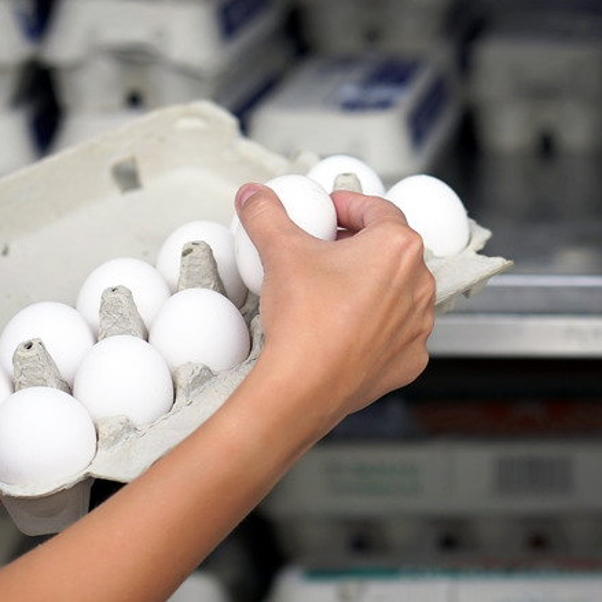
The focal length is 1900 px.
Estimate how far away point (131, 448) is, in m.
0.682
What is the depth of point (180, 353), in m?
0.733
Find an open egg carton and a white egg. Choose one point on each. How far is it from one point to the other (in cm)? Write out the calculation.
Open egg carton: pixel (21, 265), depth ≈ 85.7 cm
White egg: pixel (298, 210), depth ≈ 72.1 cm
Offset across the image ≈ 11.7 cm
Depth offset = 85.7 - 72.1 = 13.6 cm
Total distance = sqrt(offset across the image^2 + depth offset^2) = sqrt(11.7^2 + 13.6^2) = 17.9 cm
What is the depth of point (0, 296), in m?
0.836
